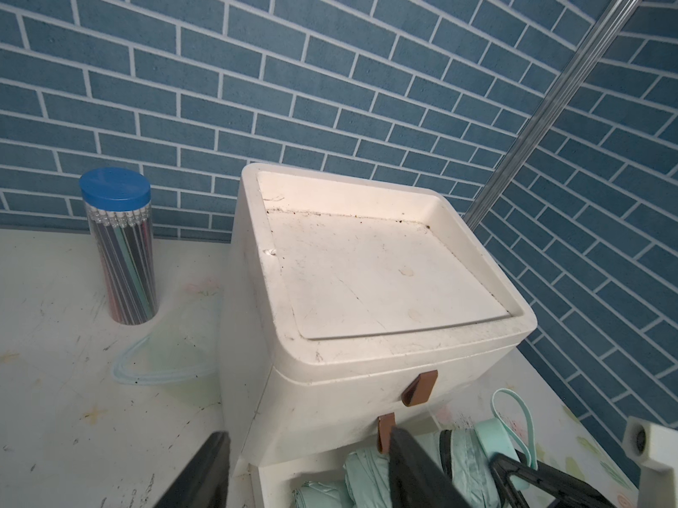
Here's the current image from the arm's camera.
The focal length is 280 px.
Query: vertical distance from gripper axis to the blue-lidded pencil tube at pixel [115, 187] (gripper frame)? [mm]
Result: Up 24 mm
Query: Say the depth of the brown handle at pixel [417, 392]. [mm]
Result: Approximately 244 mm
Query: How far in the gripper's pointing direction does the blue-lidded pencil tube lie beyond the fingertips? [mm]
Result: Approximately 260 mm
Query: how far left or right do the fingers have to go to be in line with the brown handle at pixel [417, 392]
[mm]
Result: Right 94 mm
Query: Which side would I find the blue-lidded pencil tube on relative to my fingers, left or right?
Result: Left
